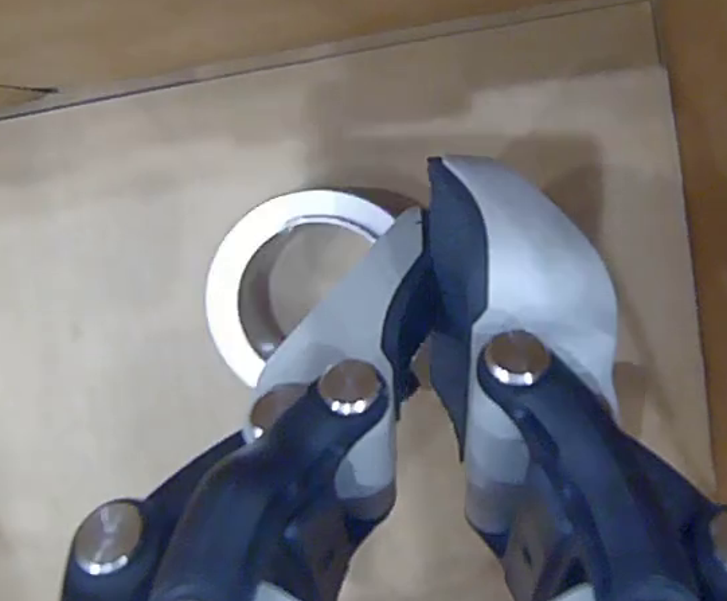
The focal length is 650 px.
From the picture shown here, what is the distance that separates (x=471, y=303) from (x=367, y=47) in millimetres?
71

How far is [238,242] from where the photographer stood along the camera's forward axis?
147 mm

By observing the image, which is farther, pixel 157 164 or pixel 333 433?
pixel 157 164

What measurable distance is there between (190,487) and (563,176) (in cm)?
10.1

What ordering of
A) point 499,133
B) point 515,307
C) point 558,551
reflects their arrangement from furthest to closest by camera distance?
point 499,133, point 515,307, point 558,551

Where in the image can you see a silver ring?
(257, 293)

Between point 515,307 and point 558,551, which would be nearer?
point 558,551

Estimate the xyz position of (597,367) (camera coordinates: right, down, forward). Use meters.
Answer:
(0.033, 0.010, 0.092)

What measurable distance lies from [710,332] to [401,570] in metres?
0.10

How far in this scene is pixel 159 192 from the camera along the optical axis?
157mm

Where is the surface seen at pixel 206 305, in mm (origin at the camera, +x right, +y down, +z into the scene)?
(-39, 1, 162)

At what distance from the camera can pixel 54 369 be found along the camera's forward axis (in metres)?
0.17

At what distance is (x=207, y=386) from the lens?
0.17 metres

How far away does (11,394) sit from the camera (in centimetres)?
17.6

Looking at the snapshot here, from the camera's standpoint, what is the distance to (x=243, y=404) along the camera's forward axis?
168 millimetres

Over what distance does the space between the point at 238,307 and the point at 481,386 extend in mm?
77

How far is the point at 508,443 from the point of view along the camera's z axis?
0.278ft

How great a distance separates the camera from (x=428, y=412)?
16.1 cm
